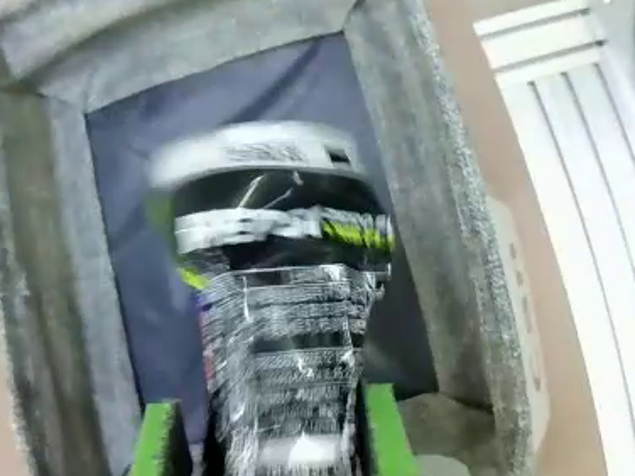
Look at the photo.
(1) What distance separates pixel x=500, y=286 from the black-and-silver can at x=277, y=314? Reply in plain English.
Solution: It comes to 133 millimeters.
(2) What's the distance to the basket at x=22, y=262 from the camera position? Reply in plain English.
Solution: I'd estimate 281 millimeters.
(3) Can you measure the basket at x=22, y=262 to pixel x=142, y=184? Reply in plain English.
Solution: Somewhere around 83 millimeters.
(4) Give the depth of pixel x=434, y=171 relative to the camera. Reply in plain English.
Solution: Estimated at 308 millimeters.
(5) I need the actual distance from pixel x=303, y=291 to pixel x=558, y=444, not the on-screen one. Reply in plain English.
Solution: Just about 236 millimeters.
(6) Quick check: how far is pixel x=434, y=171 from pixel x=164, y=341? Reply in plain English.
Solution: I get 169 millimeters.
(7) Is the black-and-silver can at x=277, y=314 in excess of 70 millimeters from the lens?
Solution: Yes
